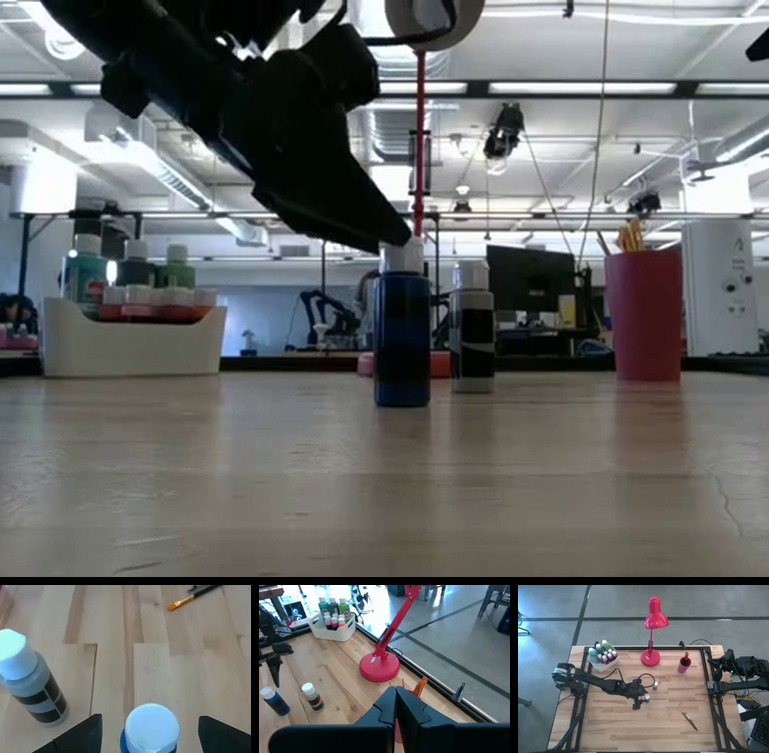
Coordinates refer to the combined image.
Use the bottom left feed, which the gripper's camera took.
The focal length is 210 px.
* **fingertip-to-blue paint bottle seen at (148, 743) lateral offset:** 0.002 meters left
